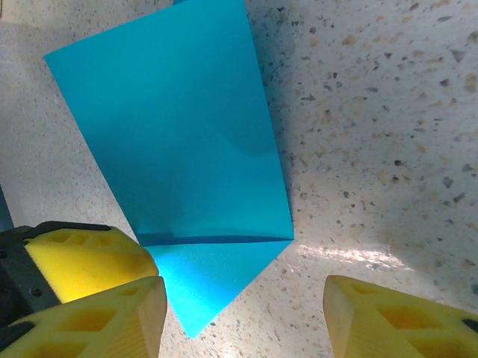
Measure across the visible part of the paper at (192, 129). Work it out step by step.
Real size ≈ 12.2 cm
Endpoints: (138, 19), (262, 269)
Size in the image = √((262 - 138)² + (269 - 19)²) = 279 px
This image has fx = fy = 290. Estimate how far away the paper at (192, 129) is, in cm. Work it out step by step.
Distance = focal length × real size / size in the image = 290 × 12.2 / 279 = 12.7 cm
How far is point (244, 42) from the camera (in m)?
0.103
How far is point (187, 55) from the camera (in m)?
0.111
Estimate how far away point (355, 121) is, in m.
0.098
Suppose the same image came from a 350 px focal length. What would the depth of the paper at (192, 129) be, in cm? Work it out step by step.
Distance = focal length × real size / size in the image = 350 × 12.2 / 279 = 15.3 cm
